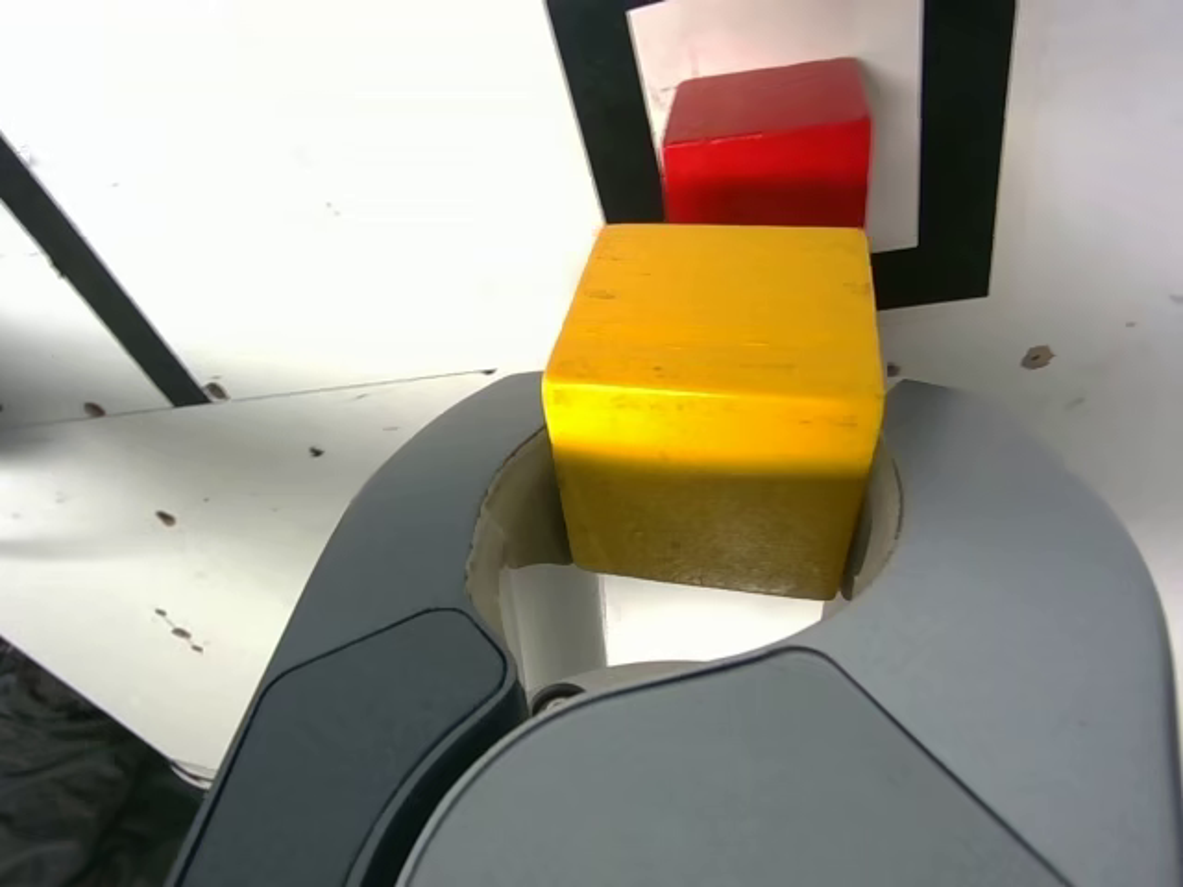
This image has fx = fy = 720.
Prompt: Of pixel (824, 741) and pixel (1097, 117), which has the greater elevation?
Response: Pixel (824, 741)

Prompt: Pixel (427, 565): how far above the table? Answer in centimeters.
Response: 13.7 cm

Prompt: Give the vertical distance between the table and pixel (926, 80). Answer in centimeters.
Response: 0.0 cm

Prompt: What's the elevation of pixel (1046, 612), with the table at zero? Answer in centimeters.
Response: 13.9 cm

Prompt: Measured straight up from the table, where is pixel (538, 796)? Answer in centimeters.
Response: 16.2 cm

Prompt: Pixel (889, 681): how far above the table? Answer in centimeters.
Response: 14.8 cm

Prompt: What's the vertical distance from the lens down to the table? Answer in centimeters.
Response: 18.2 cm

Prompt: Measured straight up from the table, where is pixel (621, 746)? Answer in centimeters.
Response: 15.7 cm

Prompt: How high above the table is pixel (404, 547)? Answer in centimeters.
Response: 13.4 cm

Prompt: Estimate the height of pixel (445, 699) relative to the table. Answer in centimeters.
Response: 15.3 cm

